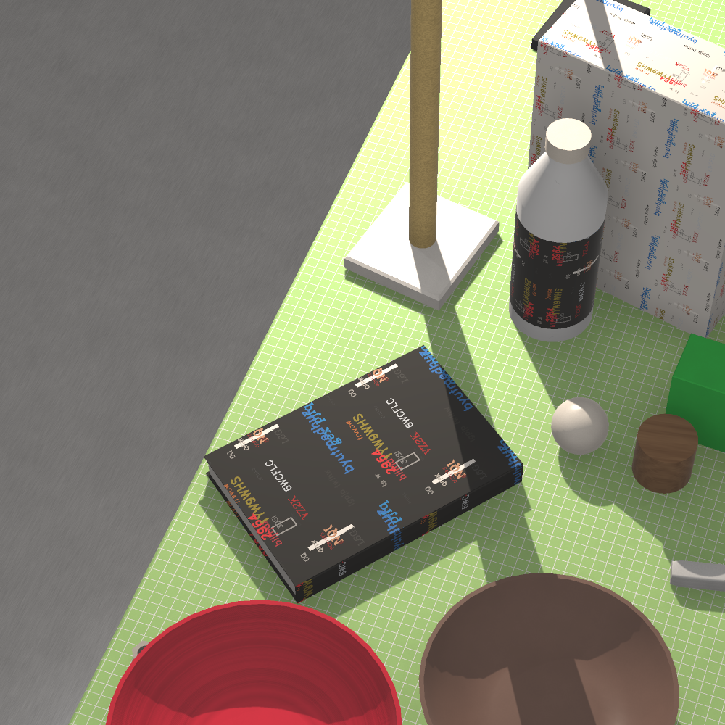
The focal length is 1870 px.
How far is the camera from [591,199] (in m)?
1.269

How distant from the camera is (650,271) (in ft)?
4.430

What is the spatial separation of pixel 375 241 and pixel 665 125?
0.873ft

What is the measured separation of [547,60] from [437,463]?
283 millimetres

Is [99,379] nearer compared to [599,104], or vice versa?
[599,104]

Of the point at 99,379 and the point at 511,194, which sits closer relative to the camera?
the point at 511,194

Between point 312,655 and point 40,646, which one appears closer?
point 312,655

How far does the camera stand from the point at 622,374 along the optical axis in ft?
4.431

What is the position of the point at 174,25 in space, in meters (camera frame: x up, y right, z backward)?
(0.478, -0.267, -2.653)

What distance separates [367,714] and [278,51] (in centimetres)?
159.8

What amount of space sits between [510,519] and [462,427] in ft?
0.239

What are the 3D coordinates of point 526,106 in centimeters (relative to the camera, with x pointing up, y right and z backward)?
(20.8, 13.3, -152.1)

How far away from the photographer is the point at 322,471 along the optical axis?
50.23 inches

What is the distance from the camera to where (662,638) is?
1178 millimetres

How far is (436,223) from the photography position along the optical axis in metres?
1.423

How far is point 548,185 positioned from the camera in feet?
4.139

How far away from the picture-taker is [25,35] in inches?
104.11
